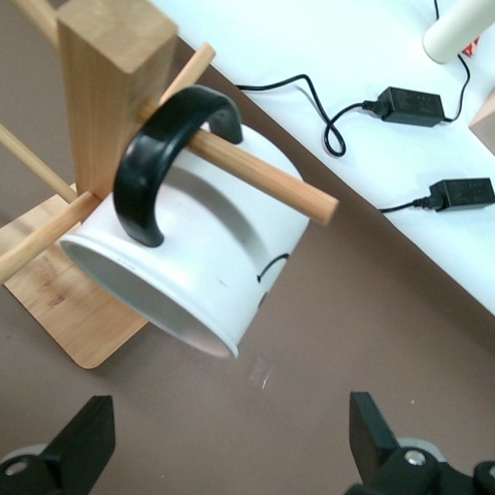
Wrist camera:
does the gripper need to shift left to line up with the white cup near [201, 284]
Yes

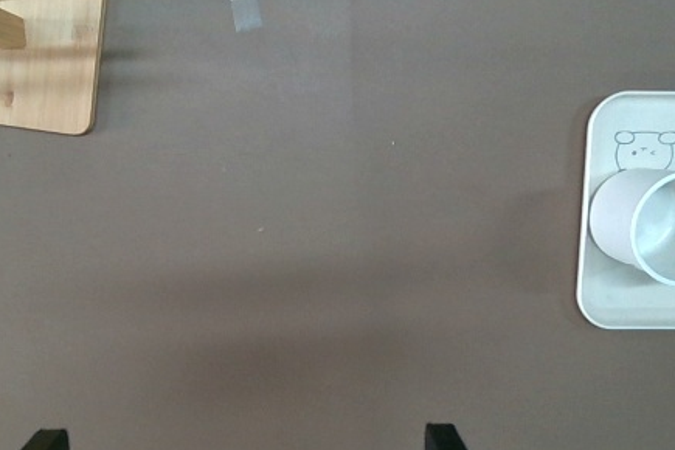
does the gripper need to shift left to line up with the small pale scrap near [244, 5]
Yes

